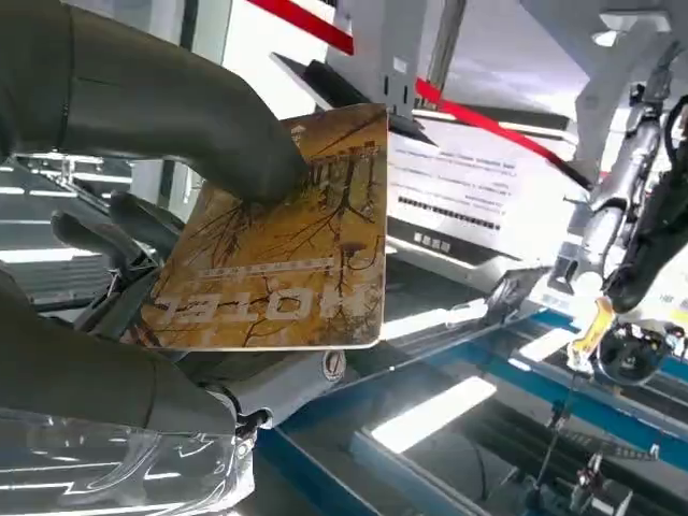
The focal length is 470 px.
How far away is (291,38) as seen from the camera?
10.917ft

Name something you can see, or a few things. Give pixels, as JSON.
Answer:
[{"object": "card", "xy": [280, 242]}]

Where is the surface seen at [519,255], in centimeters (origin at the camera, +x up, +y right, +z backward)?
(3.9, 259.9, -721.2)

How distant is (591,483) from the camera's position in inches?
75.17

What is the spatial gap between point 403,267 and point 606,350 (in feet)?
20.12

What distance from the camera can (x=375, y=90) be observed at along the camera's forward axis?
3.873ft

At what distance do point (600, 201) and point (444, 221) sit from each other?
20.253ft

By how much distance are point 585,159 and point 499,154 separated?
4.41m

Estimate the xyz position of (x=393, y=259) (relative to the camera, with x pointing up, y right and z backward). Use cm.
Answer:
(-2.9, 84.2, -819.4)

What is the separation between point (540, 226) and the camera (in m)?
7.04

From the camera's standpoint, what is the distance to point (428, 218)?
25.996ft

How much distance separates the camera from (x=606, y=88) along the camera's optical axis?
2945mm

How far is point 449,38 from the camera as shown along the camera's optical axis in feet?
5.49

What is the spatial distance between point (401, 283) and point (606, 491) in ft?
18.08

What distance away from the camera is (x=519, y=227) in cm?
718.2
